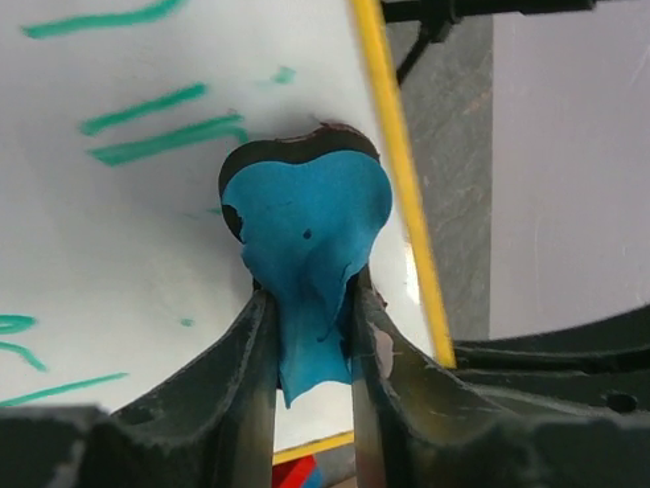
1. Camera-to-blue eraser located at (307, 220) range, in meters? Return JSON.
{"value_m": 0.128}
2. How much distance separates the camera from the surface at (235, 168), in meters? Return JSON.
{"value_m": 0.126}
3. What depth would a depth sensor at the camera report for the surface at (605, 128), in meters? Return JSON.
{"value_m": 0.579}
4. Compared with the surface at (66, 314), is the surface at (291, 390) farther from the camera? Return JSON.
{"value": false}
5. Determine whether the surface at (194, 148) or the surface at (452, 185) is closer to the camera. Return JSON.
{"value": "surface at (194, 148)"}
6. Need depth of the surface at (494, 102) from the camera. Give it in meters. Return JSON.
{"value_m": 0.632}
